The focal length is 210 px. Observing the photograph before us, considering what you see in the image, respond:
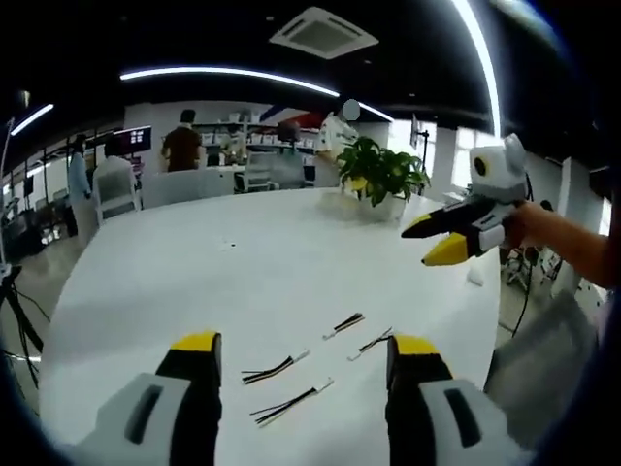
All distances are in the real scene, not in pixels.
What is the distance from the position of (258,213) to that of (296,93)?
5.326m

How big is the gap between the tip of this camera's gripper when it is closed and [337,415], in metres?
0.143

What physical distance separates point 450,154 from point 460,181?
2.357 ft

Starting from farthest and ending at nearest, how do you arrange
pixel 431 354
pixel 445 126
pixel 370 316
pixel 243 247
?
pixel 445 126 > pixel 243 247 > pixel 370 316 > pixel 431 354

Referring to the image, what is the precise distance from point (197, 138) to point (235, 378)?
2.886 meters

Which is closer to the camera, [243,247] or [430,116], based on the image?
[243,247]

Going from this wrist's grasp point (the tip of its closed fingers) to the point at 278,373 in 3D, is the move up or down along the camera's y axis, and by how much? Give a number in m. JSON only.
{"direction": "down", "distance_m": 0.107}

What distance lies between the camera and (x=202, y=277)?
0.367 m

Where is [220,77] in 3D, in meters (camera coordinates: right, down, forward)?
(-2.047, -3.798, 3.271)

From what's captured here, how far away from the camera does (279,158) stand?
2.968 metres

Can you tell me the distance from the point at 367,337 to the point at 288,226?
455 millimetres

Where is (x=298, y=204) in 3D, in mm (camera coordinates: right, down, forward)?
(-50, -170, 929)

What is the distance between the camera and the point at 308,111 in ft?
16.101

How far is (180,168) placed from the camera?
2158 mm

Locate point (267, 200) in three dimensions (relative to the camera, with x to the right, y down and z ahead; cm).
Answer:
(-20.4, -20.0, 97.4)

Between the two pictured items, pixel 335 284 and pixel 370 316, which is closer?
pixel 370 316

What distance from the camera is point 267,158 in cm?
291.1

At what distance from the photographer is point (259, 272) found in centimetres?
40.6

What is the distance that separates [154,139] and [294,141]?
3.374 metres

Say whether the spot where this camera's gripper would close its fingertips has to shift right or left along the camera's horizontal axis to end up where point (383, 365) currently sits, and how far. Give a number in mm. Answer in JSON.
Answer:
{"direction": "right", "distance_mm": 100}

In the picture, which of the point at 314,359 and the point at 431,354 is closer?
the point at 431,354

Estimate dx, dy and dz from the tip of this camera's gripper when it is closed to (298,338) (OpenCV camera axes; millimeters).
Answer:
(-13, 84, 140)

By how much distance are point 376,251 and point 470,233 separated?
1.222ft

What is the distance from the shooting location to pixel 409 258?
1.679ft

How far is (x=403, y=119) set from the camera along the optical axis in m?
4.649

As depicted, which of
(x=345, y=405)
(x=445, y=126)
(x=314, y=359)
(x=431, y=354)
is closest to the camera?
(x=431, y=354)

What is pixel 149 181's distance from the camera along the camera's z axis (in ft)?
2.574
